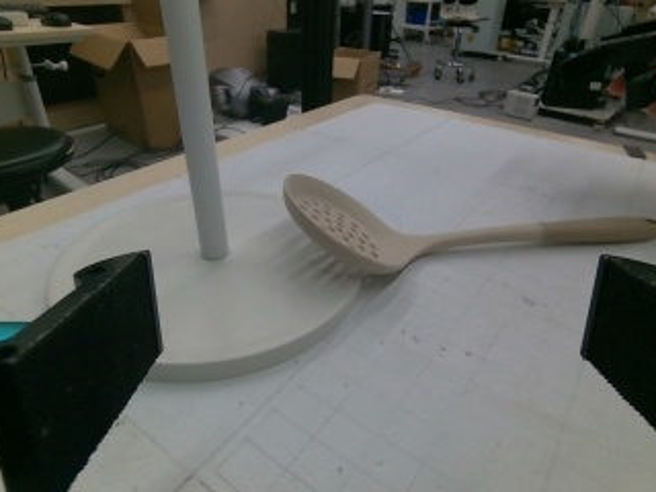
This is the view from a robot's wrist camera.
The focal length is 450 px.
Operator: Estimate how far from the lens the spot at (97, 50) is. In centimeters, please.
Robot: 198 cm.
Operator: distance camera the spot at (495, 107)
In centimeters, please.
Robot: Around 298 cm.
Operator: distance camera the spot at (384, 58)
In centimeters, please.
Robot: Its depth is about 358 cm.
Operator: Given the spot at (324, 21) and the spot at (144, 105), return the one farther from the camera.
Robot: The farther one is the spot at (144, 105).
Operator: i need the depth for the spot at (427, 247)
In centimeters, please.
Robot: About 34 cm from the camera.
